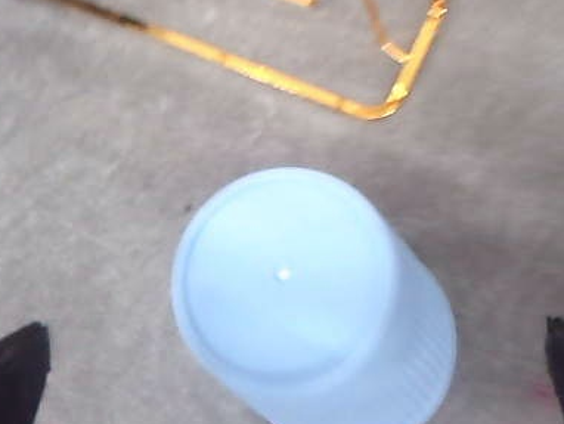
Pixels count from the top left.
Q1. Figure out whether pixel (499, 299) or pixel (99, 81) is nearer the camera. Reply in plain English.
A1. Should be pixel (499, 299).

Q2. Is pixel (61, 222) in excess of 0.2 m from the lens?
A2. yes

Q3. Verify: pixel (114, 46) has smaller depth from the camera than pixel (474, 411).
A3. no

